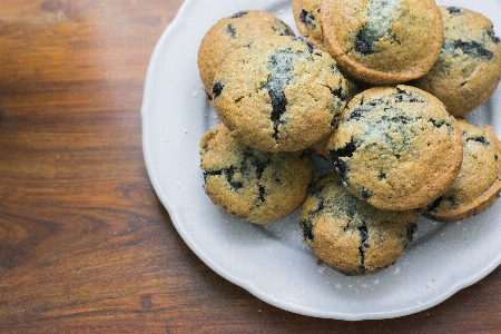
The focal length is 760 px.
the cracked muffin top at pixel (280, 94) depth from viewpoint (cm): 39.0
the blueberry muffin at pixel (396, 147) depth from viewpoint (cm): 39.0
the surface at (262, 167) z-depth (cm): 43.3
the surface at (239, 249) camera distance (cm): 46.0
sensor-to-surface at (396, 271) distance (cm): 45.4
viewer distance to the surface at (406, 137) (cm): 39.1
the blueberry muffin at pixel (396, 147) distance from the surface at (396, 271) (cm): 9.7
